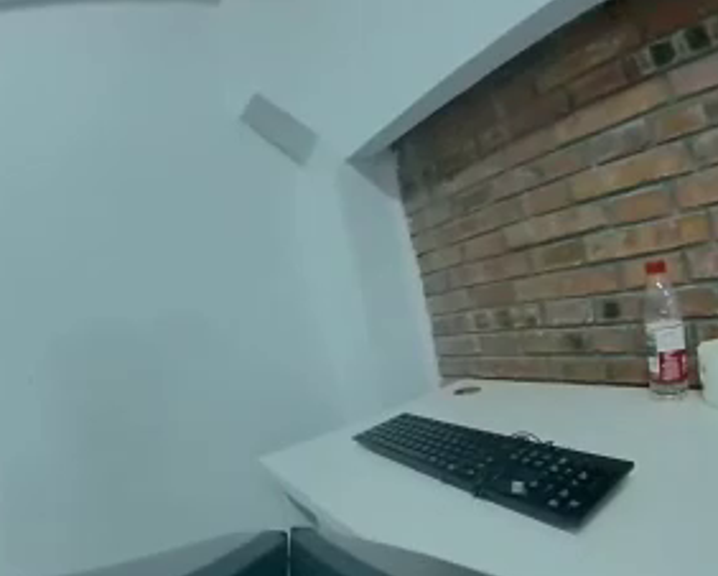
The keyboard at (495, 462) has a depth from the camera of 45.7 cm.
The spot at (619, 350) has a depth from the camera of 68.8 cm.
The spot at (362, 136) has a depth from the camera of 99.1 cm.
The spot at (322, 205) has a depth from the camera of 108.5 cm.
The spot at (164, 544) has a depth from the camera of 75.2 cm.
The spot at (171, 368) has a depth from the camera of 85.4 cm.
